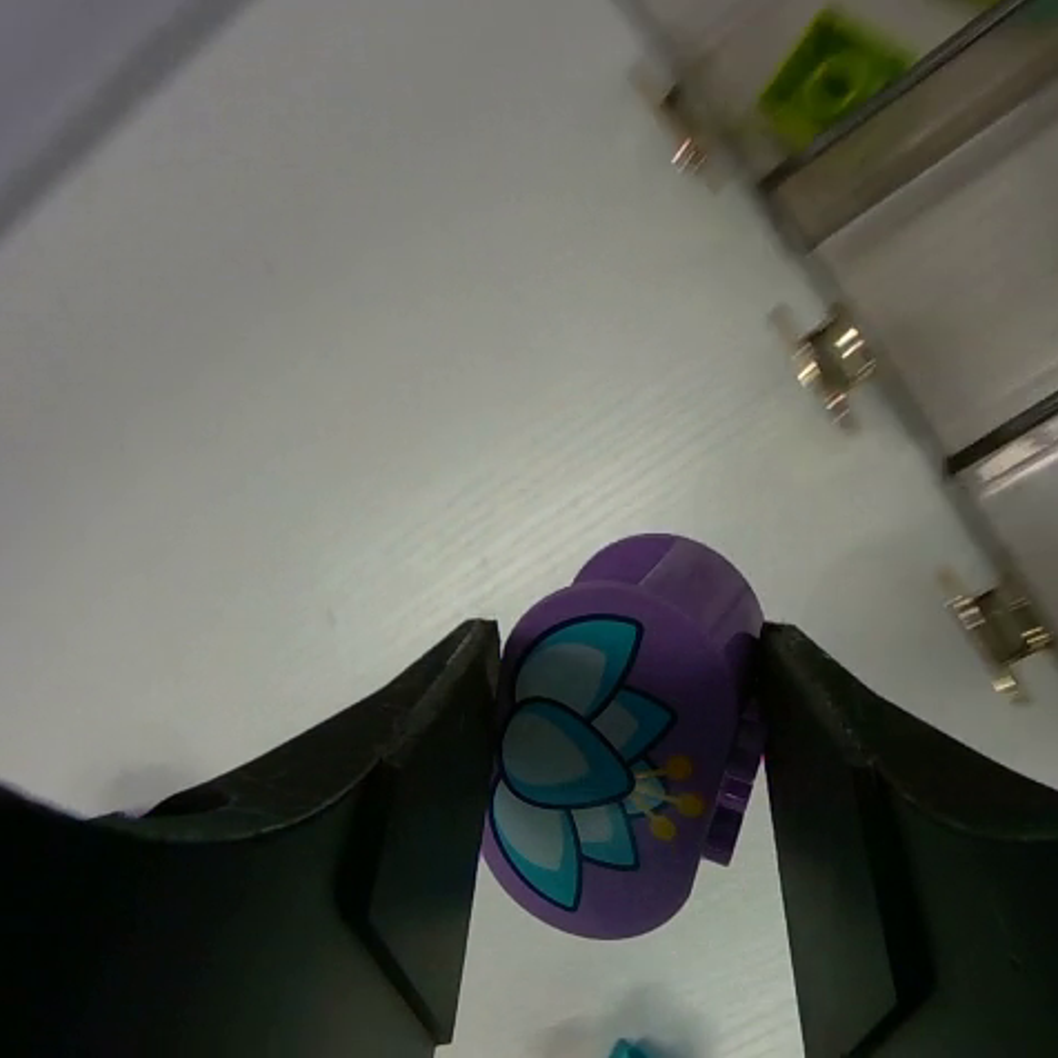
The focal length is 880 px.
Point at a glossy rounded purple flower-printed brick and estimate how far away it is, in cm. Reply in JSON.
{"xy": [632, 734], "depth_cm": 12.9}
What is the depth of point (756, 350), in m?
0.267
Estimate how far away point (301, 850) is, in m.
0.063
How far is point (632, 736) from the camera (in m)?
0.129
